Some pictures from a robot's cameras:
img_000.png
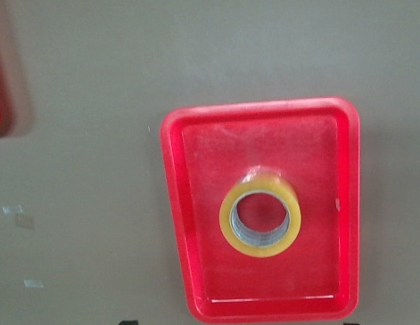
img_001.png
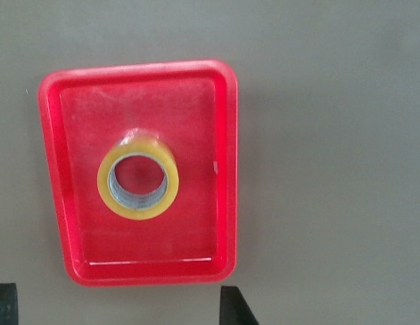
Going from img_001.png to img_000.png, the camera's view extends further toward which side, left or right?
Left
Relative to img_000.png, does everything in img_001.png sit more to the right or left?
Left
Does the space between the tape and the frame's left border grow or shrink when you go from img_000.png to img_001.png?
Shrink
